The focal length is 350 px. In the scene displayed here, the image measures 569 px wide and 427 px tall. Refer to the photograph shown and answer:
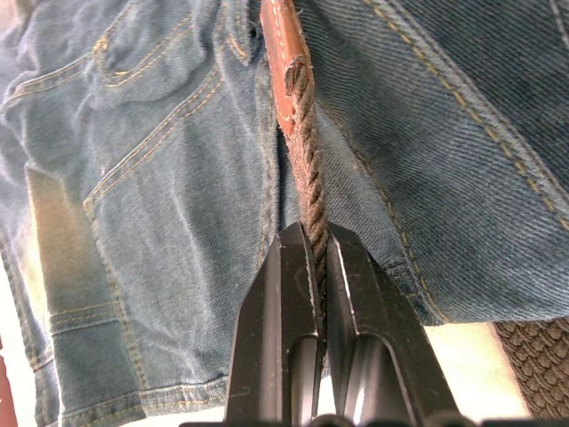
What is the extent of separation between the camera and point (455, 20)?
93 mm

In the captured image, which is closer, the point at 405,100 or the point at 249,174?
the point at 405,100

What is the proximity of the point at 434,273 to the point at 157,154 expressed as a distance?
155 mm

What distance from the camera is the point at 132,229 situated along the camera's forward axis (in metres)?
0.215

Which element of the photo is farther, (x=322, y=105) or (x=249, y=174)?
(x=249, y=174)

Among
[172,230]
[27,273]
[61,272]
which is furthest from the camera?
[27,273]

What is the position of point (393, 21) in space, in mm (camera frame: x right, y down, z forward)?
(30, -52, 95)

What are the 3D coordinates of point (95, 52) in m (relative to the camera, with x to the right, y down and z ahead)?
(-0.117, -0.100, 0.216)

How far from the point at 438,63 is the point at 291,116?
42 mm

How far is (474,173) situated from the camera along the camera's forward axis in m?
0.093

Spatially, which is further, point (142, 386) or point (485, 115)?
point (142, 386)

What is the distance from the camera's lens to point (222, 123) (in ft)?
0.535

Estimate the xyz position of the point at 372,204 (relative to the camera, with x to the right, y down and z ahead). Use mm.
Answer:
(29, -3, 115)

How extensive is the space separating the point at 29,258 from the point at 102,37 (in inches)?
7.90

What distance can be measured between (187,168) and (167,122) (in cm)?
2.9

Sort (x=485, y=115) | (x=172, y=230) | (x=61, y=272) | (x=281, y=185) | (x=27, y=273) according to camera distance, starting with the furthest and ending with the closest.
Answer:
1. (x=27, y=273)
2. (x=61, y=272)
3. (x=172, y=230)
4. (x=281, y=185)
5. (x=485, y=115)

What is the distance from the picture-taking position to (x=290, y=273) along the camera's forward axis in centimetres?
7.1

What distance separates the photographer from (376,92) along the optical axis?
0.105m

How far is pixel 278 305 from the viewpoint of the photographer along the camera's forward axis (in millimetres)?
65

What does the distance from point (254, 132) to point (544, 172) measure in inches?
4.07

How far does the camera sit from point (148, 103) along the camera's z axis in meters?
0.195

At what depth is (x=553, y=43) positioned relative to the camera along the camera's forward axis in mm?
86
